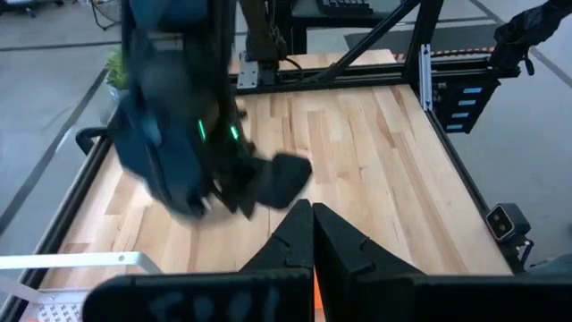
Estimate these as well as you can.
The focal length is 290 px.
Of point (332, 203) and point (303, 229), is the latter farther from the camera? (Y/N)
N
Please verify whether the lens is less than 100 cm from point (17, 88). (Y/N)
N
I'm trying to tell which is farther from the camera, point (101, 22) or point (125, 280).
point (101, 22)
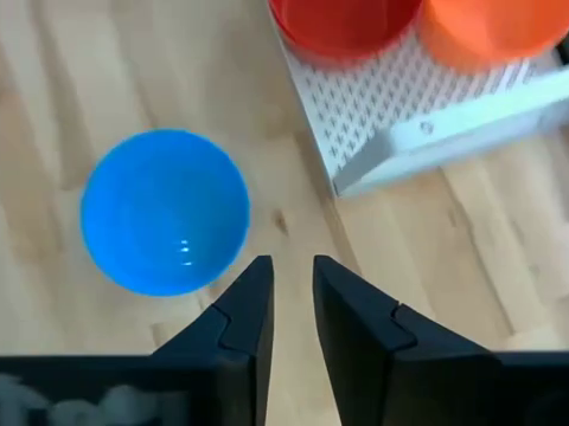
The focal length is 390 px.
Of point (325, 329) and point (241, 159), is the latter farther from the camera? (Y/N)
Y
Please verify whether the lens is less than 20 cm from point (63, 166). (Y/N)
N
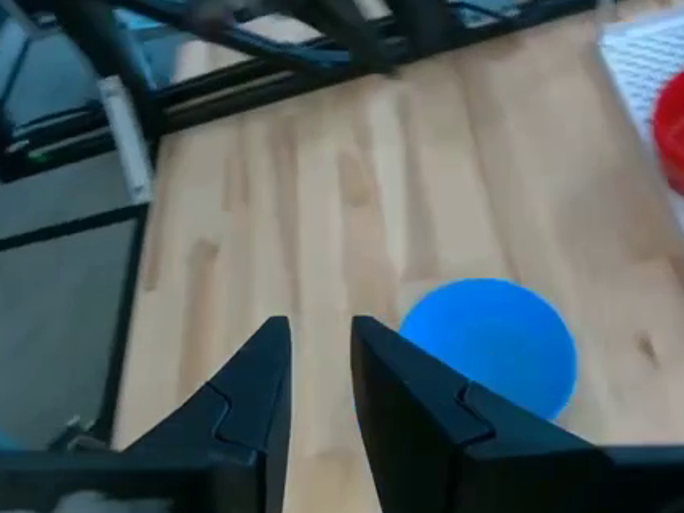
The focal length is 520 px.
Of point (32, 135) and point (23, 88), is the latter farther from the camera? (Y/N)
Y
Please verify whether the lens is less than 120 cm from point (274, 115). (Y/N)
Y
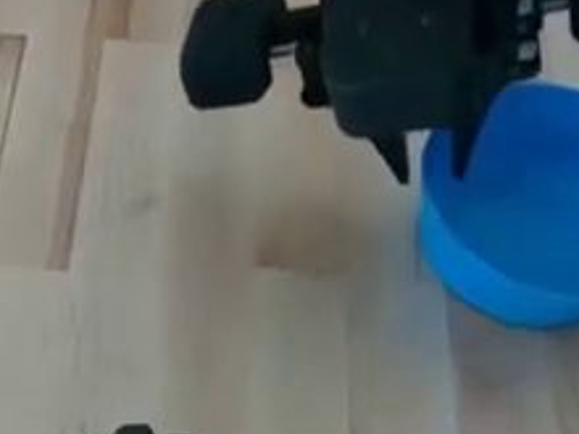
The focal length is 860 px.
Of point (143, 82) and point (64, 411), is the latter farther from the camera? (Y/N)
N
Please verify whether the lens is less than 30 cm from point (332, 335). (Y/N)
N
